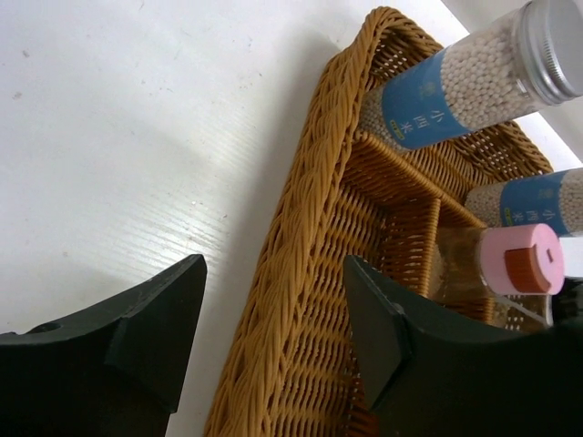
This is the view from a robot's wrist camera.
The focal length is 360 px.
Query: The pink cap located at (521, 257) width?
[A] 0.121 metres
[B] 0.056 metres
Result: B
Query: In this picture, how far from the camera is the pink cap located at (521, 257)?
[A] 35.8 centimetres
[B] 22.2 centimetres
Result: B
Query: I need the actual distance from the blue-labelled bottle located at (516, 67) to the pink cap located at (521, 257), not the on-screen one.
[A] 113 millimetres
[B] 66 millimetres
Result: A
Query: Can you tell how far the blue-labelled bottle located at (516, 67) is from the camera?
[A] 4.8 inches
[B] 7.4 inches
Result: B
